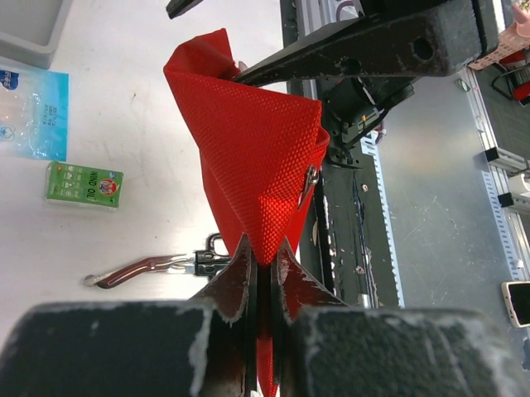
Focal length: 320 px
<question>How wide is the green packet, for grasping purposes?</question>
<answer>3.2 centimetres</answer>
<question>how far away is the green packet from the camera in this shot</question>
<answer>27.5 centimetres</answer>
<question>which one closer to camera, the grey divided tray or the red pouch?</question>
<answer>the red pouch</answer>
